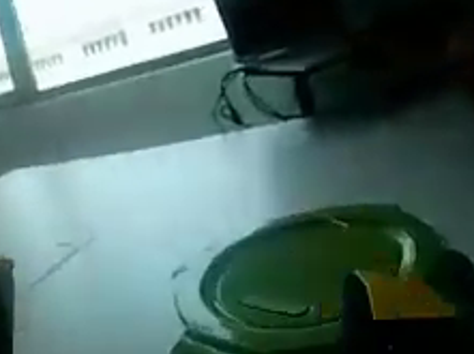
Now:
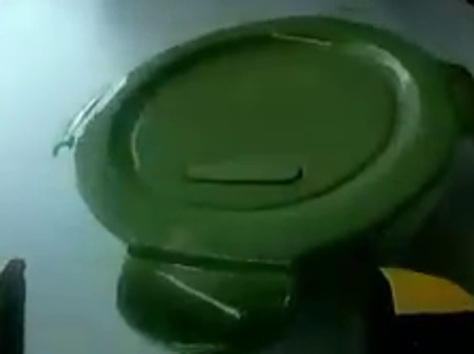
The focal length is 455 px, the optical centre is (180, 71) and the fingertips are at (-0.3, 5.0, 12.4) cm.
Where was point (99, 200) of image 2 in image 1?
[183, 306]
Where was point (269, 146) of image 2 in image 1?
[303, 293]
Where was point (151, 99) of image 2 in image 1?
[239, 252]
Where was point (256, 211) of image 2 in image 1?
[276, 328]
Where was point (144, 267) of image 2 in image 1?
[193, 344]
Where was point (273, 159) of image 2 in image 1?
[297, 299]
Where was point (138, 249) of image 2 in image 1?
[193, 333]
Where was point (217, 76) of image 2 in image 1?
[285, 243]
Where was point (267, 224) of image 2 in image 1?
[280, 334]
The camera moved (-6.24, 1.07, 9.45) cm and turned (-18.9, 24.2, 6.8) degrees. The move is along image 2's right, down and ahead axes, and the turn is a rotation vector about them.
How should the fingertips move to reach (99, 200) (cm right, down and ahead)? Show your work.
In image 1: (183, 306)
Lens distortion: too large to triangulate
Depth by eye: about 16.5 cm
Right of the camera: about -3.1 cm
Down from the camera: about 4.9 cm
From the fingertips = (right, down, depth) - fingertips = (-3.1, 4.9, 16.5) - (-0.3, 5.0, 12.4) = (-2.8, -0.1, 4.1) cm
Between the fingers? no
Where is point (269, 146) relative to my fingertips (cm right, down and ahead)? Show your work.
In image 1: (303, 293)
Lens distortion: too large to triangulate
Depth by eye: about 17.5 cm
Right of the camera = (x - centre x) * depth / focal length = (269 - 180) * 17.5 / 455 = 3.4 cm
Down from the camera = (y - centre y) * depth / focal length = (146 - 71) * 17.5 / 455 = 2.9 cm
From the fingertips = (right, down, depth) - fingertips = (3.4, 2.9, 17.5) - (-0.3, 5.0, 12.4) = (3.7, -2.1, 5.1) cm
Between the fingers? no
